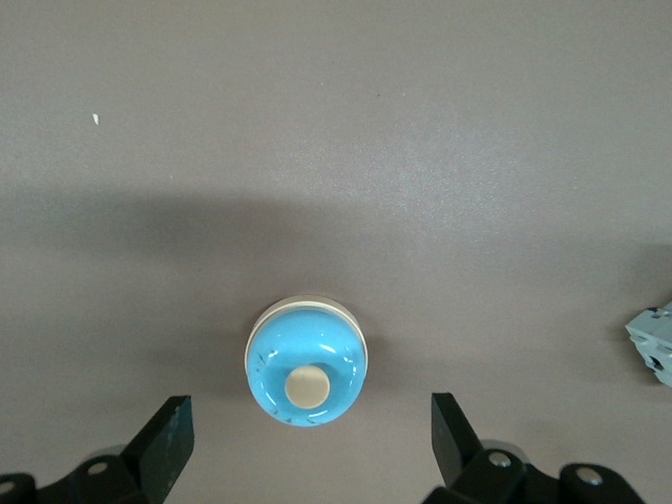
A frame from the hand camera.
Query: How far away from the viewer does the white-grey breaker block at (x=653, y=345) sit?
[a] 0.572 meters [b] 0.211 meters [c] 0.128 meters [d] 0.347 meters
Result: [b] 0.211 meters
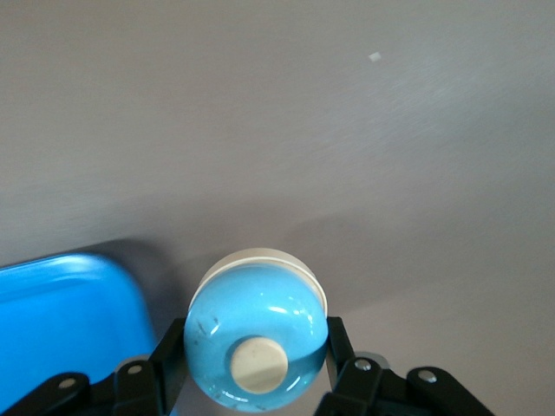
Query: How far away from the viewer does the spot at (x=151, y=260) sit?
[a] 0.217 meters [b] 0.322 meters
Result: [a] 0.217 meters
